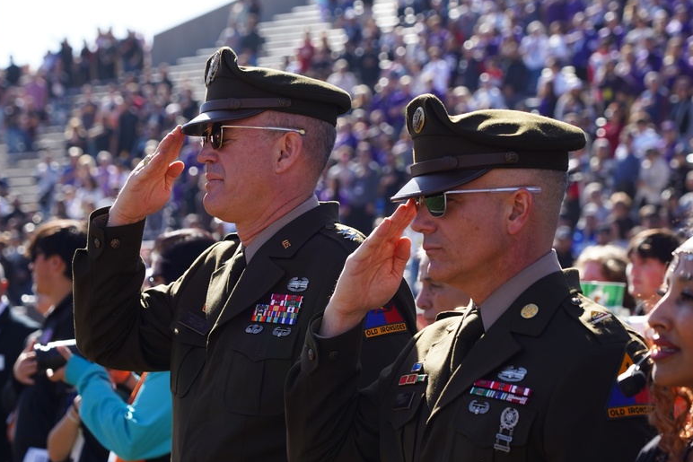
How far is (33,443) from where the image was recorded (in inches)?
215

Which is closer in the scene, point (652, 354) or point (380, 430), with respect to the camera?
point (652, 354)

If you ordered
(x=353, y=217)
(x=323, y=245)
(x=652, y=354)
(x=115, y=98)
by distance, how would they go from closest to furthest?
(x=652, y=354) → (x=323, y=245) → (x=353, y=217) → (x=115, y=98)

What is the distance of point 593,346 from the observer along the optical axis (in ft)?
8.11

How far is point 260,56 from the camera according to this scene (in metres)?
27.7

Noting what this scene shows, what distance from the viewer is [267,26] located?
29770 mm

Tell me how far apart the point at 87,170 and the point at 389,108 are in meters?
6.25

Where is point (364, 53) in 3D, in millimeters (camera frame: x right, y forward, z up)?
(329, 22863, 3359)

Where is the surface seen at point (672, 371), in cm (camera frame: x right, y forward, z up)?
(60, 224, -26)

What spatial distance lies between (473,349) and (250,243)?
1.00 metres

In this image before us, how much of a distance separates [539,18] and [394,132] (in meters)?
3.58

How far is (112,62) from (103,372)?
89.0ft

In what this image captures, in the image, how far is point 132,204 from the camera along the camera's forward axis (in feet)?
11.3

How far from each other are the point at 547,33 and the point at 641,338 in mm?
17850

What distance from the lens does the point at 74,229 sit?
18.9 feet

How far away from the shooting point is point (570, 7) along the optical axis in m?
20.2

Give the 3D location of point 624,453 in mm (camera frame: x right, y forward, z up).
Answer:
(550, 2400, -441)

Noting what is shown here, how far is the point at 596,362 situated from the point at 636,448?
185mm

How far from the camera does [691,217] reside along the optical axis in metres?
2.39

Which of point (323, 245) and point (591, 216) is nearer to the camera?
point (323, 245)

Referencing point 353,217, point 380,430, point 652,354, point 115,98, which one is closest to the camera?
point 652,354

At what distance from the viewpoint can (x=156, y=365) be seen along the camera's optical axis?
3.65 metres

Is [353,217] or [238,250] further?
[353,217]
